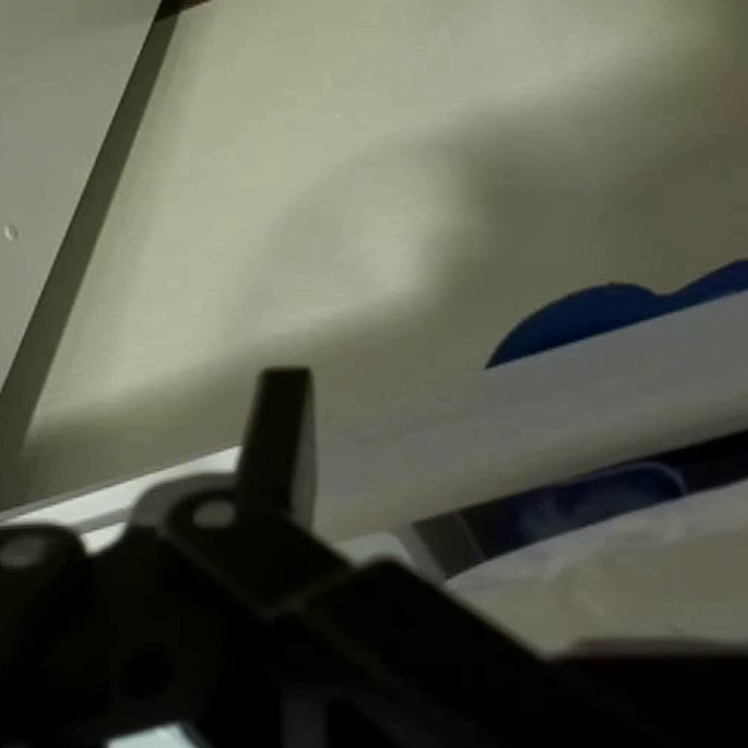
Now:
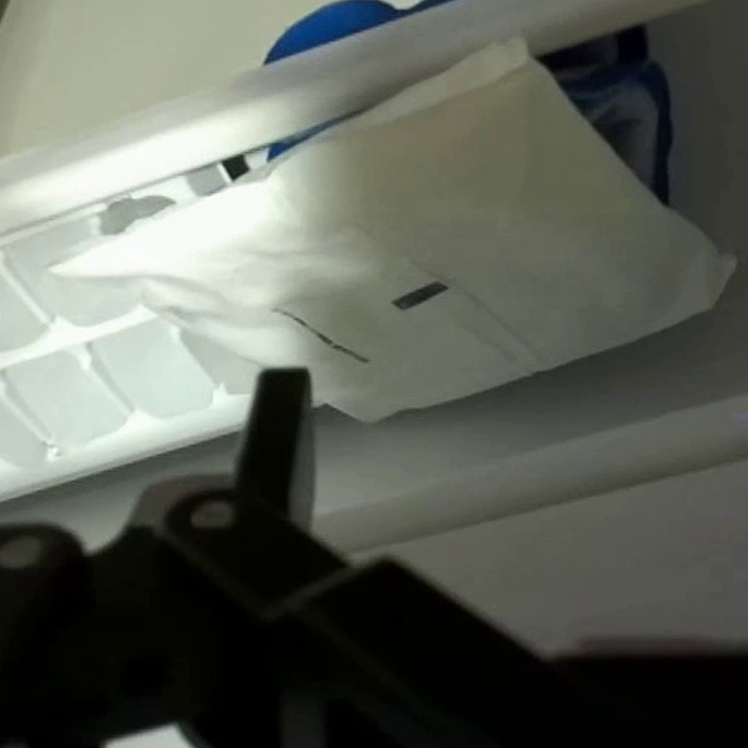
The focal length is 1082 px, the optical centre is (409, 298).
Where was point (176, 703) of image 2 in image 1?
on the gripper
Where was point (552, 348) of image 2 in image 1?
out of view
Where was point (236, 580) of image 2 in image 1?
on the gripper
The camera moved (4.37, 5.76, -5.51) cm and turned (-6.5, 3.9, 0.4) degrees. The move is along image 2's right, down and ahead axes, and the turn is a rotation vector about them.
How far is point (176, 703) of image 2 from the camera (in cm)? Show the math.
In image 1: it moves with the camera, so can't triangulate
Estimated depth ≈ 11.5 cm
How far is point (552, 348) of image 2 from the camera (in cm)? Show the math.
In image 1: out of view, so can't triangulate
Estimated depth ≈ 33.2 cm
